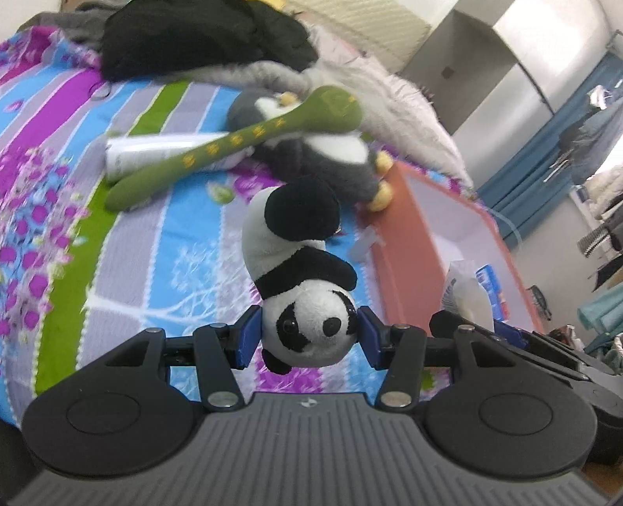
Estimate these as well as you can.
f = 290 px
Which is closer to the camera if you compare pixel column 248, row 67 and pixel column 349, row 171? Use a full sentence.
Answer: Pixel column 248, row 67 and pixel column 349, row 171 differ in depth, and the closer of them is pixel column 349, row 171.
the depth at pixel column 208, row 382? Use a full sentence.
Answer: Looking through the camera, pixel column 208, row 382 is about 2.6 in away.
Does pixel column 533, row 112 appear deeper in the image than pixel column 152, row 272? Return a boolean.
Answer: True
Is pixel column 378, row 35 more in the foreground than pixel column 499, row 372? Return a boolean.
Answer: False
